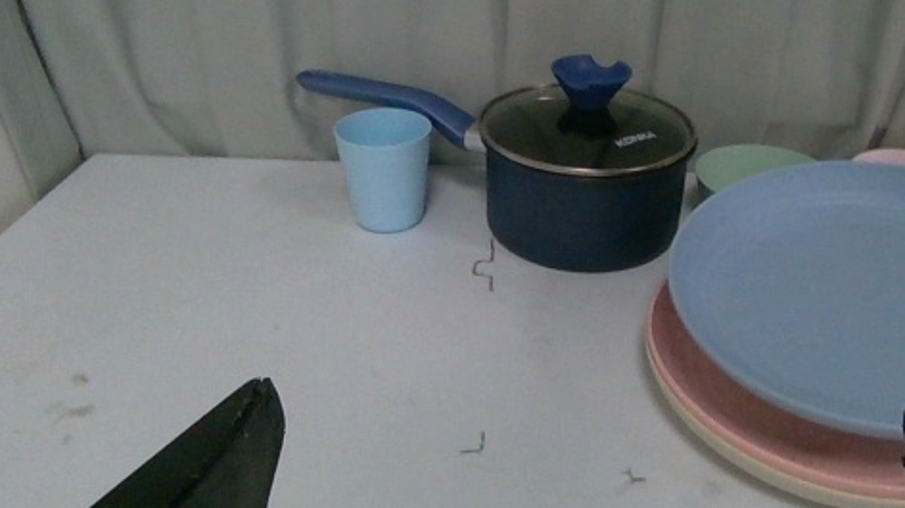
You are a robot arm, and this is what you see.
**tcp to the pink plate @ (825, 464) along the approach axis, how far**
20.1 cm

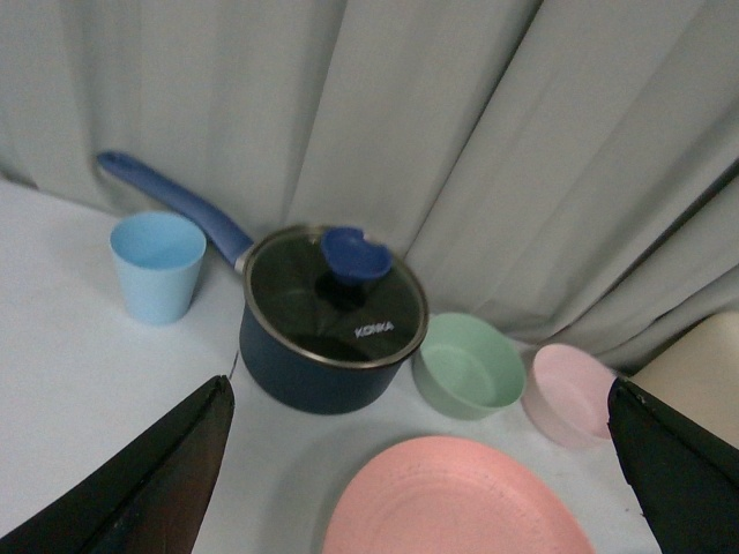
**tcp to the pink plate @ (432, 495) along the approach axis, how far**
16.7 cm

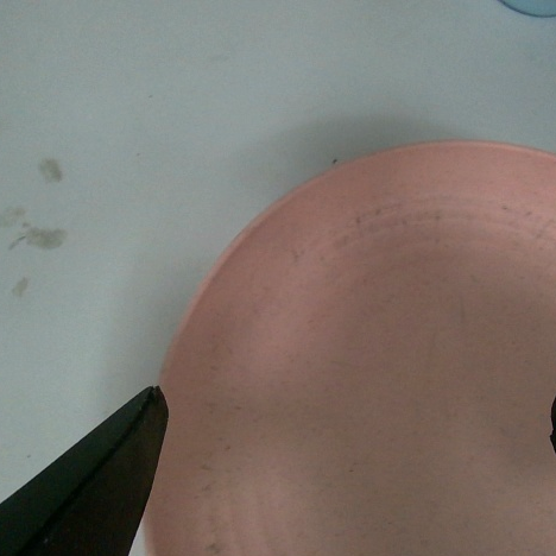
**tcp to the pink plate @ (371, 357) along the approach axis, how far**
6.3 cm

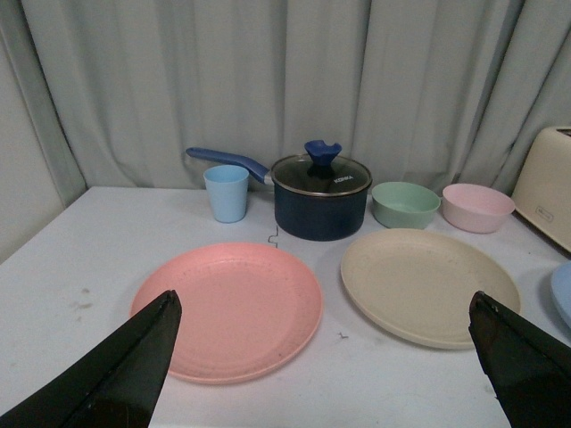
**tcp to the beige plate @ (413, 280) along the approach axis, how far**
30.7 cm

